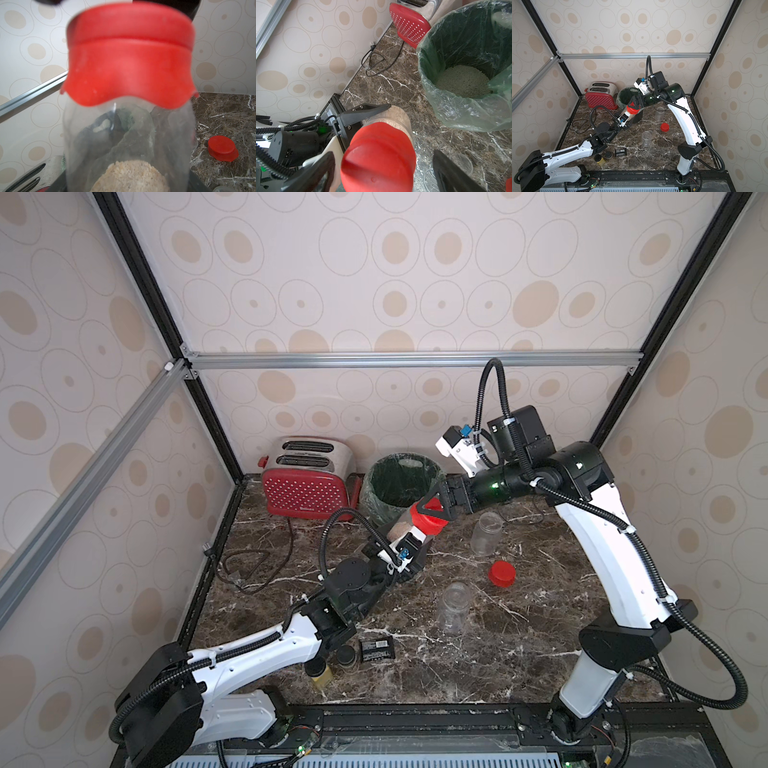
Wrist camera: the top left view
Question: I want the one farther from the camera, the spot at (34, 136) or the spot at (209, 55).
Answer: The spot at (209, 55)

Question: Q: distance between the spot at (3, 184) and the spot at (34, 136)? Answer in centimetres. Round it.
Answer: 19 cm

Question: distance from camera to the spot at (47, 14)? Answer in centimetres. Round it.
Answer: 44 cm

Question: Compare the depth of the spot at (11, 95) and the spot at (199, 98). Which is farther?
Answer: The spot at (199, 98)

